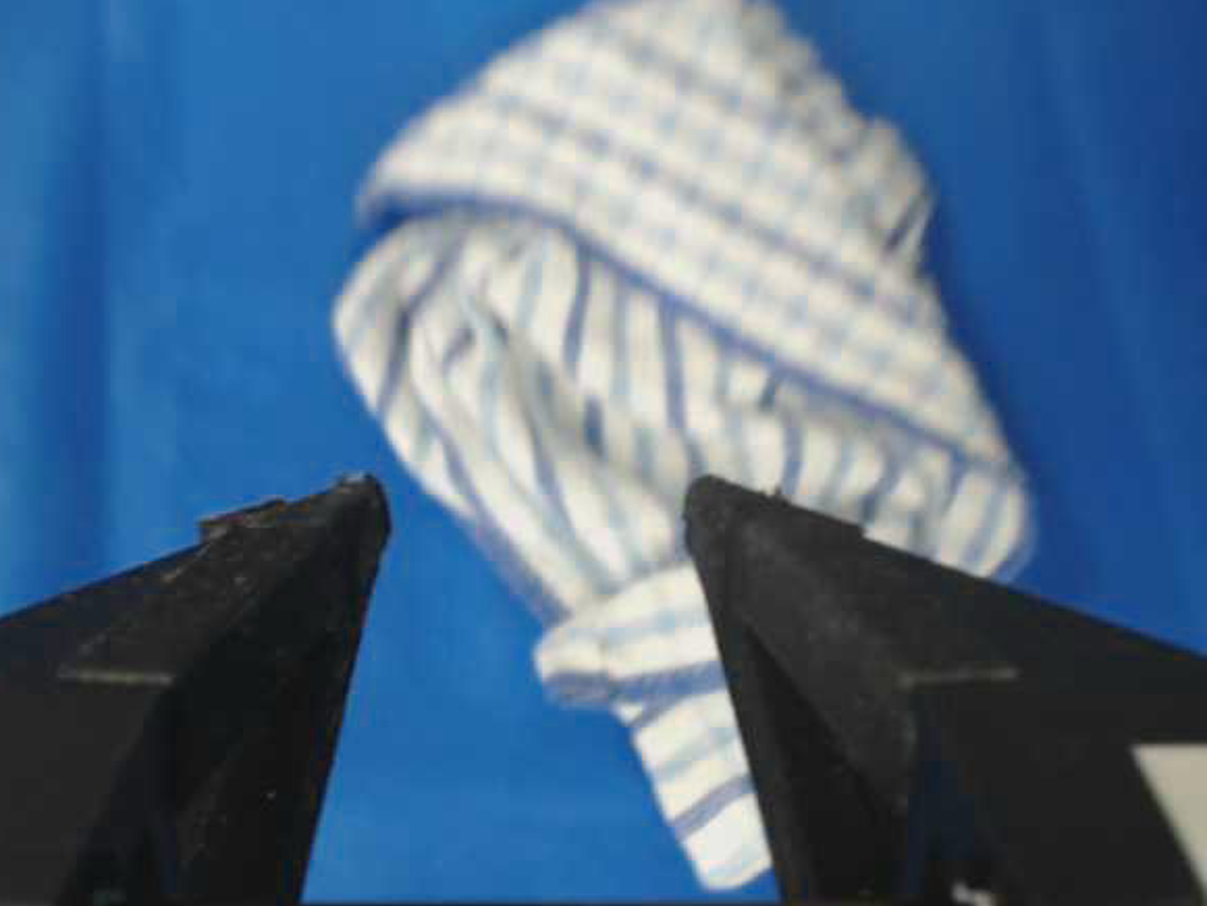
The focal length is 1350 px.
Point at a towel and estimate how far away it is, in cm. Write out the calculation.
Location: (640, 281)
Endpoints: (489, 553), (927, 275)
Apparent span = √((927 − 489)² + (553 − 275)²) = 519 px
Physical span ≈ 14.1 cm
Depth = focal length × physical span ÷ apparent span = 1350 × 14.1 ÷ 519 = 36.7 cm
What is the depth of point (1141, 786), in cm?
7.1
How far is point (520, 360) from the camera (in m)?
0.349
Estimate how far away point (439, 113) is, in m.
0.379
